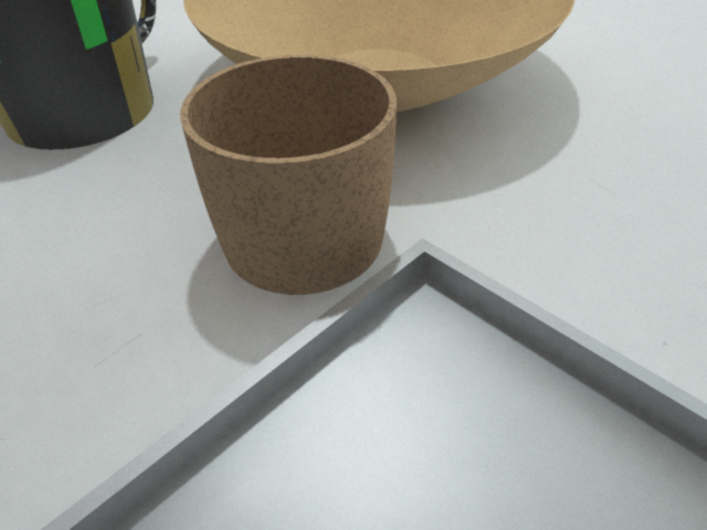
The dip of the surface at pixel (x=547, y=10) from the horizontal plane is 50°.
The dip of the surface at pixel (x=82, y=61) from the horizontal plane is 87°.
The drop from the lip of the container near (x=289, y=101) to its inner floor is 6.4 centimetres.
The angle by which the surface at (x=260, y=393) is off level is 90°.
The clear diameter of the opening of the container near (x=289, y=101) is 7.7 centimetres.
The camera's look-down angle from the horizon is 44°.
